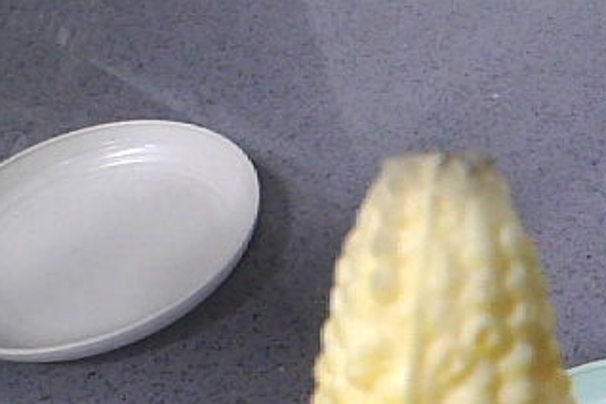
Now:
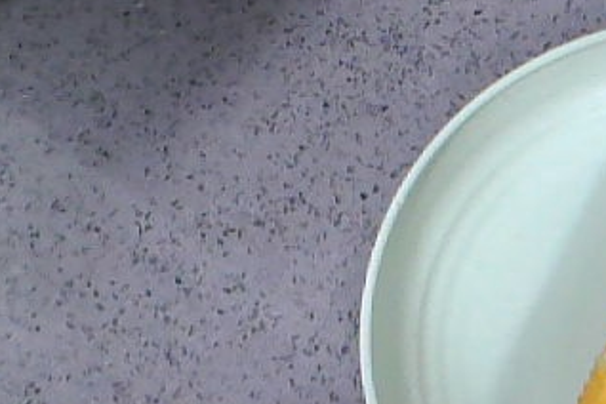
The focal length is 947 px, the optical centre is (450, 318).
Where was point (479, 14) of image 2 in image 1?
hidden
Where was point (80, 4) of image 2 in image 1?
[236, 341]
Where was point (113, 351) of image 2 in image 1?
out of view
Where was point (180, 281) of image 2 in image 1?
out of view
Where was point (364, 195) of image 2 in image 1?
out of view
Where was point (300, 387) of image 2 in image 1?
out of view
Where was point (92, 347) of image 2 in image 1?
out of view
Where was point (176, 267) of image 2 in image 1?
out of view
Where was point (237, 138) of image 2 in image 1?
out of view
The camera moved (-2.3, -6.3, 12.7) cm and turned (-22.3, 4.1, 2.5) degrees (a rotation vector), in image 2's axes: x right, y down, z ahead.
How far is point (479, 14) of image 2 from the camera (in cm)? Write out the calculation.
Same point in image 1: hidden, so can't triangulate
Depth: about 32.2 cm
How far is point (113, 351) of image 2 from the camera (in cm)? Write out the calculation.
Same point in image 1: out of view, so can't triangulate
Depth: about 28.9 cm
